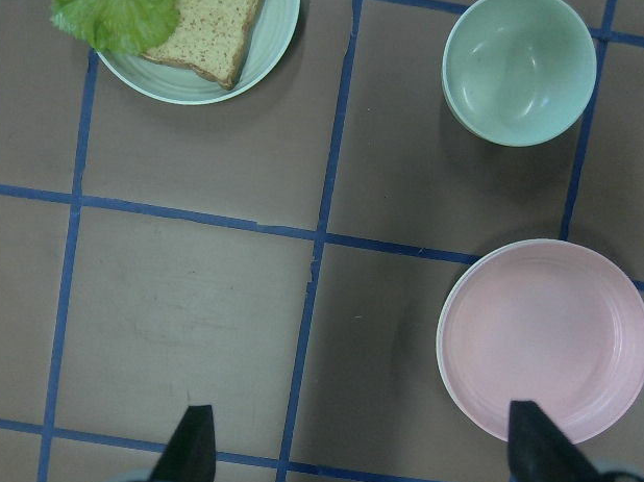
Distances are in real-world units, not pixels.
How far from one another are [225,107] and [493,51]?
0.865ft

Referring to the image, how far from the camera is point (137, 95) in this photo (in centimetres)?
46.9

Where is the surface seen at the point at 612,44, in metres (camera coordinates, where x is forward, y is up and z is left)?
(0.478, 0.195, -0.287)

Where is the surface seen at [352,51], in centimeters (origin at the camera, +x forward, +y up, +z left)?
(47.1, 18.5, -3.0)

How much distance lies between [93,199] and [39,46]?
0.508ft

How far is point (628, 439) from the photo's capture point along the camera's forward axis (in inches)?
19.96

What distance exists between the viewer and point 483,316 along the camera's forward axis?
484mm

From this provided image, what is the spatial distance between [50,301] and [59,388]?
0.090 metres

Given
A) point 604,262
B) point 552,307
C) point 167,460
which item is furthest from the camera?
point 552,307

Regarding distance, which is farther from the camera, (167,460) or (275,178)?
(275,178)

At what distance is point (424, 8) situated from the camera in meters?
0.470

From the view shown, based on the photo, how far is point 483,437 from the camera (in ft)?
1.652

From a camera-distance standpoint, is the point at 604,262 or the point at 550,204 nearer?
the point at 604,262

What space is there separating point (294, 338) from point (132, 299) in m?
0.166

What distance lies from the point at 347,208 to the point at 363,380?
0.581 feet

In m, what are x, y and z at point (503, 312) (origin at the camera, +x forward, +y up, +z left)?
(0.486, -0.072, -0.183)

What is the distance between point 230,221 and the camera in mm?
480

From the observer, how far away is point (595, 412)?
47.6 cm

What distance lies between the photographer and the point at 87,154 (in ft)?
1.548

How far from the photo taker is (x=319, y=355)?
1.617 ft

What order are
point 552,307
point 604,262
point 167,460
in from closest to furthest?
point 167,460 → point 604,262 → point 552,307

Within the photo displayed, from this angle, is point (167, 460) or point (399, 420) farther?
point (399, 420)

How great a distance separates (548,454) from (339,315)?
1.225 feet
